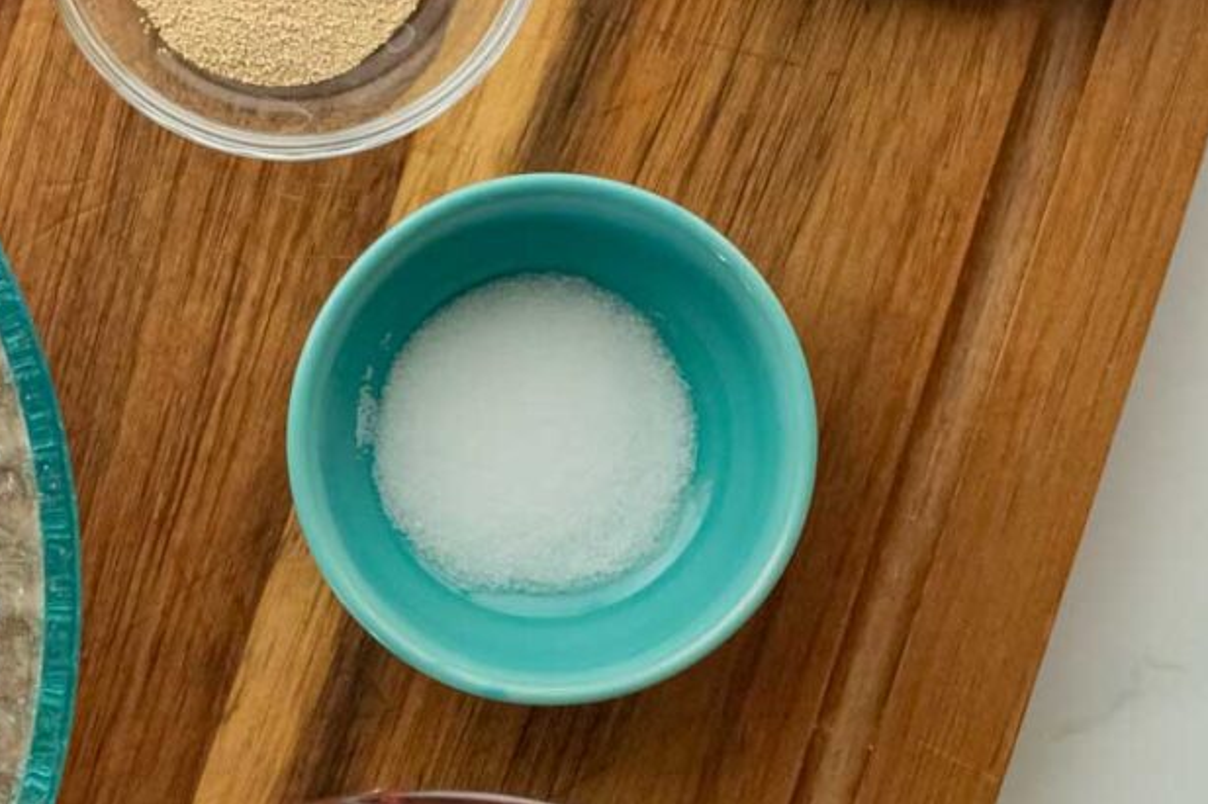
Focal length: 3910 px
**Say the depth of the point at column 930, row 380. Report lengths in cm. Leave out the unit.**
60.6

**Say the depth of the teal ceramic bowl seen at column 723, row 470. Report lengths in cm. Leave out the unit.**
60.8

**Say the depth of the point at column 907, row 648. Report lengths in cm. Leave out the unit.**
60.5

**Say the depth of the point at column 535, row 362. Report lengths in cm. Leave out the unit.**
61.0

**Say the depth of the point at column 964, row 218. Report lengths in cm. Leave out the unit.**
60.5

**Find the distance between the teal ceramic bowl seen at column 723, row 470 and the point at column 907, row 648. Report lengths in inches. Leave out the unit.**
1.5

